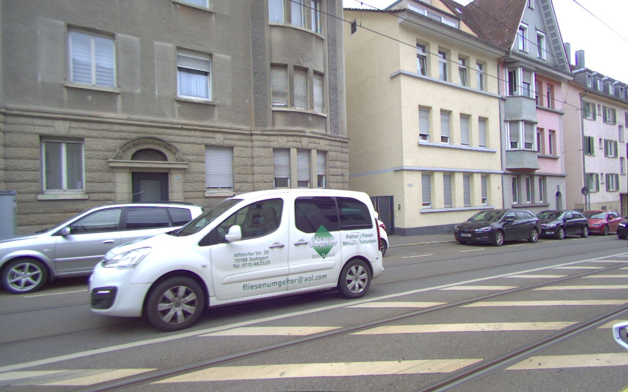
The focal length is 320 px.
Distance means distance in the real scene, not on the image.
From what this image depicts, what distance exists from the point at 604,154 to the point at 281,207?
3639 cm

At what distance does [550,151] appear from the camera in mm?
24230

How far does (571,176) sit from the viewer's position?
87.0ft

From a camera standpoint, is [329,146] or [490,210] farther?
[490,210]

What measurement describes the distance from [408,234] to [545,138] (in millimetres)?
15587

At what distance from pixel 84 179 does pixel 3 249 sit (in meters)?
4.62

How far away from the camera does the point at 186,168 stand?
36.7ft

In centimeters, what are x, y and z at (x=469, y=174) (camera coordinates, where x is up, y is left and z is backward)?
(137, -896, -1887)

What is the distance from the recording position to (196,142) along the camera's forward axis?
11.3 metres

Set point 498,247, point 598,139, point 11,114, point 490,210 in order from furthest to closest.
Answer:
point 598,139 > point 490,210 > point 498,247 > point 11,114

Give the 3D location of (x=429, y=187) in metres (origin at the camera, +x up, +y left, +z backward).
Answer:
(0.57, -6.03, -17.13)

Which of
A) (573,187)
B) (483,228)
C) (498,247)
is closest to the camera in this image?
(498,247)

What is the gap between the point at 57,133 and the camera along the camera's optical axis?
9566 mm

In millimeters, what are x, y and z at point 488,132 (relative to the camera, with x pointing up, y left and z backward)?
(3862, -10533, -19750)

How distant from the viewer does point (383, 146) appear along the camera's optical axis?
55.3ft

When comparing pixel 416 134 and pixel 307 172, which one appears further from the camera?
pixel 416 134

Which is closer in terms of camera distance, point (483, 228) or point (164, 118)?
point (164, 118)

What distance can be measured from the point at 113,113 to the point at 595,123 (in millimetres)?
35590

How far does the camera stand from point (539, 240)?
1441cm

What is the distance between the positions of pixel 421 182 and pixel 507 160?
7.77 meters

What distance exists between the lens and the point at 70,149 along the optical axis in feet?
33.1

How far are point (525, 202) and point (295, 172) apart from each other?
57.4 ft

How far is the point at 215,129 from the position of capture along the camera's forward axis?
11.7 m
